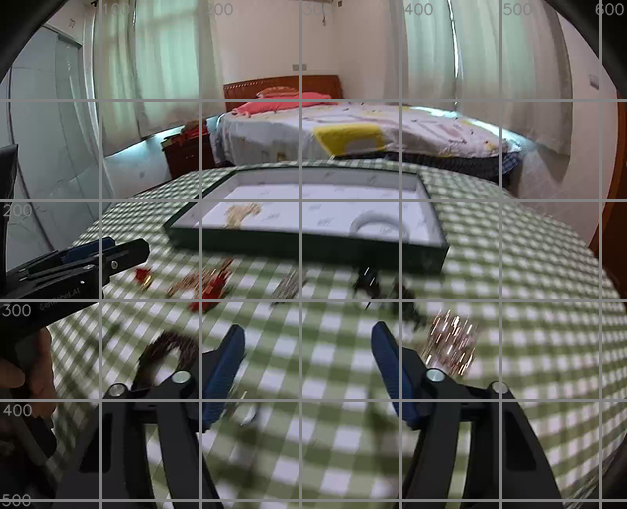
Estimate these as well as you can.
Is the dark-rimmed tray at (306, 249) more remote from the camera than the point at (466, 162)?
no
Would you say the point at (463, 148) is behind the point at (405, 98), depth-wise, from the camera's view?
no
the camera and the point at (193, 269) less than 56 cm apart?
yes
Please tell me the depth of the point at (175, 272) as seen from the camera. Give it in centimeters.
about 25 cm
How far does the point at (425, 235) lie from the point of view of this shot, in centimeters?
about 26 cm
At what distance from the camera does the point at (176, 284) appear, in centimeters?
about 23 cm
